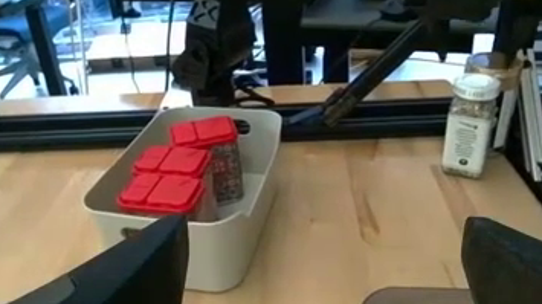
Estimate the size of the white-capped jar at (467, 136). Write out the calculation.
Physical span ≈ 11.1 cm
Opposite edges: (460, 174), (479, 73)
Apparent span = √((479 - 460)² + (174 - 73)²) = 103 px
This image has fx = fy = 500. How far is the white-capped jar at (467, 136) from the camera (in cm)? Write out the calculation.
Depth = focal length × physical span / apparent span = 500 × 11.1 / 103 = 53.9 cm
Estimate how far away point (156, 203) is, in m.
0.392
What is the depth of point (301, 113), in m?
0.646
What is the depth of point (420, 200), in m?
0.517
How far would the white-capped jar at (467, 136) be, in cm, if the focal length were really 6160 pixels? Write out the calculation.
Depth = focal length × physical span / apparent span = 6160 × 11.1 / 103 = 663.8 cm
